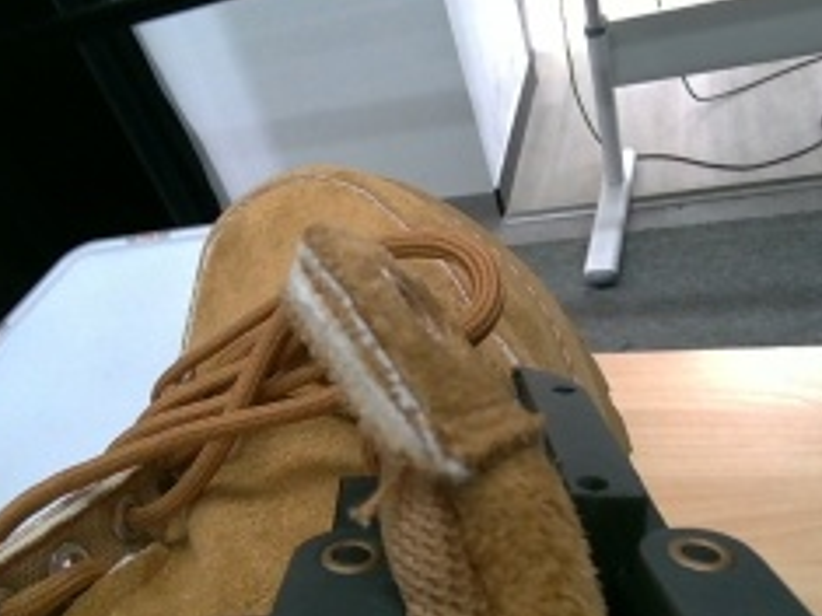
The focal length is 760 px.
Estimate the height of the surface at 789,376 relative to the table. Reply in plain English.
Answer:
The surface at 789,376 is 0 cm above the table.
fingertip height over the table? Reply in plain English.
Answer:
To bring its tips level with the table, the hand must descend 30 cm.
